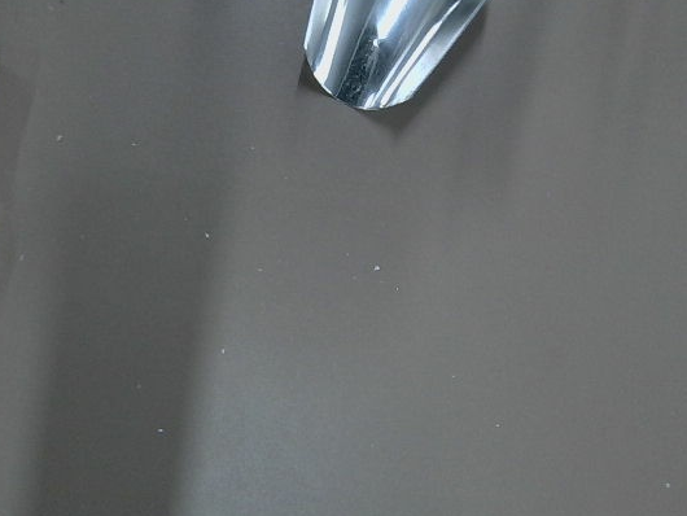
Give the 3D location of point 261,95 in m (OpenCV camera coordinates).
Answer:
(-0.049, -0.096, 0.352)

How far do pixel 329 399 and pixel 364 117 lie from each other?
171 millimetres

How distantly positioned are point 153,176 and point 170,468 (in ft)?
0.572

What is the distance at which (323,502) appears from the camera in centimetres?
36.4

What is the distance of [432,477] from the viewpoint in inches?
14.53

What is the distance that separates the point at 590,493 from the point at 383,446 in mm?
132

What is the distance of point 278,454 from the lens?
0.361 m

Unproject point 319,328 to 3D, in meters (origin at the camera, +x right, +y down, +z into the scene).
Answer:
(-0.014, 0.042, 0.360)

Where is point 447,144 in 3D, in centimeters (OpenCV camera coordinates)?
(6.2, -6.8, 36.2)

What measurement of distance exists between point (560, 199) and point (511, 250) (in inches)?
1.71

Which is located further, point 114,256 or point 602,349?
point 602,349

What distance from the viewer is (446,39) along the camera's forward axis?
33.7 centimetres

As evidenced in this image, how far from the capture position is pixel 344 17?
1.097 ft

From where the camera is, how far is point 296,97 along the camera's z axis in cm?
35.4

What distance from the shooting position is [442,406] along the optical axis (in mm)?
368

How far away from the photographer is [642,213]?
37.2 cm

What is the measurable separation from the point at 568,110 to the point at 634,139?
44 mm

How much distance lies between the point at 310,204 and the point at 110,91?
0.441 ft

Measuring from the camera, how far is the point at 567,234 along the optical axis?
36.9 centimetres

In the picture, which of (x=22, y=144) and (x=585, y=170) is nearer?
(x=22, y=144)
